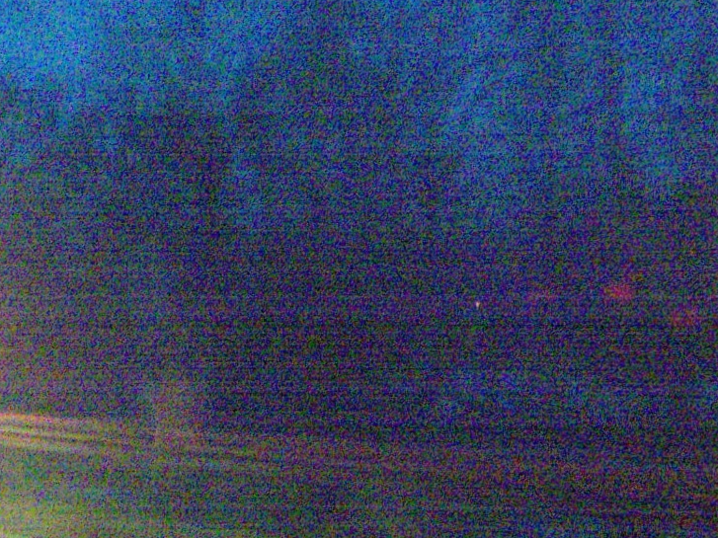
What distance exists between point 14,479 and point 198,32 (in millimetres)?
15462

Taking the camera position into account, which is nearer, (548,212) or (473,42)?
(473,42)

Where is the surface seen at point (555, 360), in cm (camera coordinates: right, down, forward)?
(1016, 477, 5402)

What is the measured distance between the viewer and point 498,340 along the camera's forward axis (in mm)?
48977

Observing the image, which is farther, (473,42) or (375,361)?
(375,361)

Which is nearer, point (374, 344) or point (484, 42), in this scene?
point (484, 42)

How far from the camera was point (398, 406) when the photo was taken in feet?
129

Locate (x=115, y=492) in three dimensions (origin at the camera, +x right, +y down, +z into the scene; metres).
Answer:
(-8.83, 7.88, 34.65)

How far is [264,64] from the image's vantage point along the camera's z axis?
1.68m

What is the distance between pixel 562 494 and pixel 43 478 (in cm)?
4030

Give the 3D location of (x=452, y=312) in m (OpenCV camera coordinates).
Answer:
(5.06, 2.42, 56.50)

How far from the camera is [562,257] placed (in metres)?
54.7

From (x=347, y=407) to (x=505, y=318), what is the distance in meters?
14.3

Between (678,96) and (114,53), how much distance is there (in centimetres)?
3481

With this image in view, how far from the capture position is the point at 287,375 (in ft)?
110

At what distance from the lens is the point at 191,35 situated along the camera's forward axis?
1949 millimetres

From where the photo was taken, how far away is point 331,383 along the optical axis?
38967mm

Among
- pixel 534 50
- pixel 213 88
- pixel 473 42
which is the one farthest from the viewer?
pixel 213 88

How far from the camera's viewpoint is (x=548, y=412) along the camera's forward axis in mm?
53445

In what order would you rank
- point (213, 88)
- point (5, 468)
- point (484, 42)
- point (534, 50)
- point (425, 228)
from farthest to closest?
point (425, 228) > point (5, 468) > point (213, 88) > point (484, 42) > point (534, 50)

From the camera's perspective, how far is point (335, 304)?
123ft

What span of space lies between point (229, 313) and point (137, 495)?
27.2 m

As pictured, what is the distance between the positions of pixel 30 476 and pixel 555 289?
4234 centimetres
